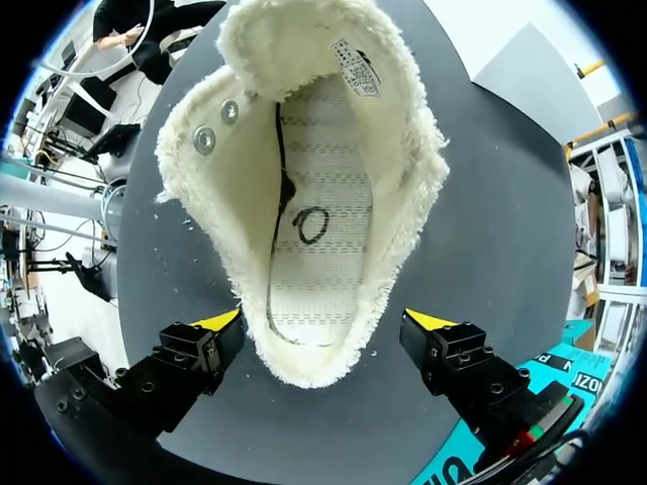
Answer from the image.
Who's farther from the camera here, the point at <161, 326> or the point at <416, 220>? -> The point at <161, 326>
Who's farther from the camera here, the point at <477, 173> or the point at <291, 372>? -> The point at <477, 173>
Please tell me the depth of the point at <482, 191> as seen from the camera. -> 16.2 centimetres
Estimate the real-world distance between the point at <380, 326> and the point at <161, 326>. -> 19.3 centimetres
Tell me the distance from the viewpoint to the point at <380, 326>. -> 15.1 centimetres
At what distance from the camera does the point at <390, 317> appear? -> 15.2 centimetres
I need the actual distance from the point at <390, 317> to the point at <482, 191>, not the on-screen one. -> 14.8 centimetres
